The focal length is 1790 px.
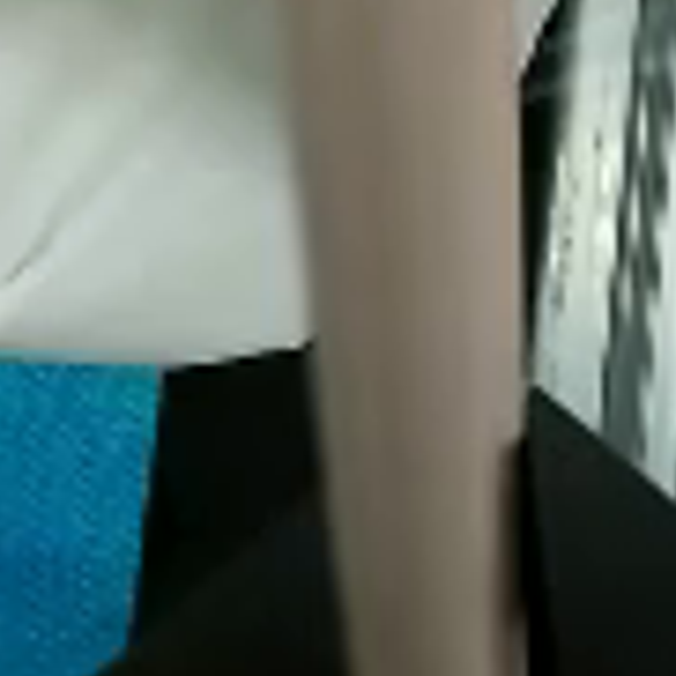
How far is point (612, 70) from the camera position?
0.33 m

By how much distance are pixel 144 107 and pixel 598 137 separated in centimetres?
9.3

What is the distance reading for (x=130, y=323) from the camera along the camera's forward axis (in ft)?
0.94

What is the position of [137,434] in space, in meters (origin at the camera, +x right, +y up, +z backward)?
(-0.034, -0.016, -0.311)

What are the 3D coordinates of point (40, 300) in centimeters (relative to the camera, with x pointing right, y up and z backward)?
(-4.5, 0.6, -27.7)

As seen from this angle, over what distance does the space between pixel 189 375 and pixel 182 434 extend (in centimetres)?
1.0

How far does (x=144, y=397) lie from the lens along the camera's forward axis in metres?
0.31

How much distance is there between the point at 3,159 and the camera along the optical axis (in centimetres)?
27.1

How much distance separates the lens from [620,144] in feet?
1.08

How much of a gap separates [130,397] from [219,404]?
0.02 m

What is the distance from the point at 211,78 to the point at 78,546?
0.274ft

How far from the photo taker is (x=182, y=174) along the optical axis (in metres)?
0.28

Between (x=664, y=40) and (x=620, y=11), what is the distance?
10 millimetres

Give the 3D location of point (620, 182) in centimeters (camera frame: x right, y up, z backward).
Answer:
(5.3, 2.9, -33.1)

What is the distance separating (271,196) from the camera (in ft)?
0.96

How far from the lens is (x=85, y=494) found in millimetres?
309

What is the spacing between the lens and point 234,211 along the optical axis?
0.29 m
